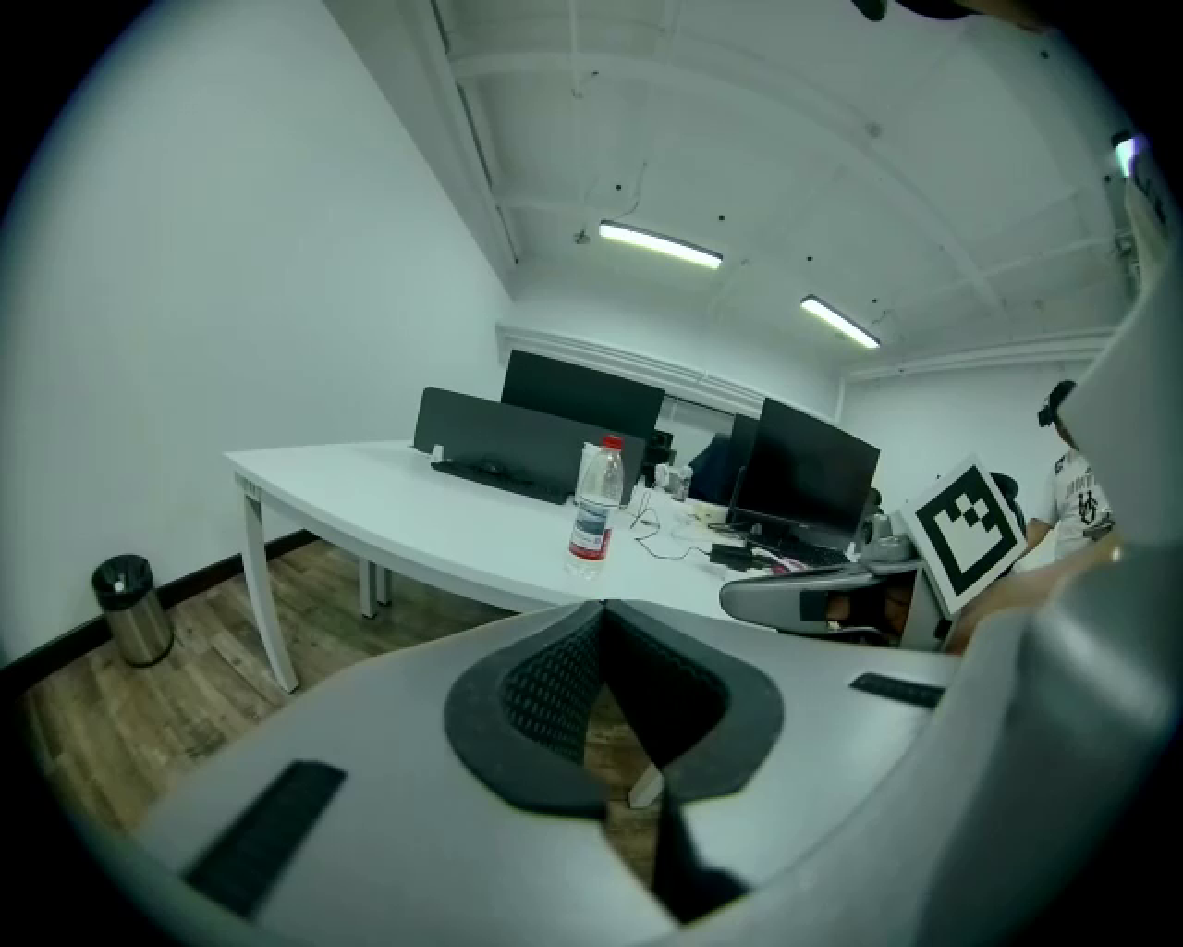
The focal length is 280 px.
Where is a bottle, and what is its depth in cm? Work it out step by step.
Position in the image: (601, 485)
Opposite edges: (578, 573), (614, 436)
Apparent span = √((614 - 578)² + (573 - 436)²) = 142 px
True span ≈ 22.4 cm
Distance from the camera = focal length × true span / apparent span = 280 × 22.4 / 142 = 44.2 cm
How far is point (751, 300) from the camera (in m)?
3.036
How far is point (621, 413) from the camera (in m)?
1.042
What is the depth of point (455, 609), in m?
1.214
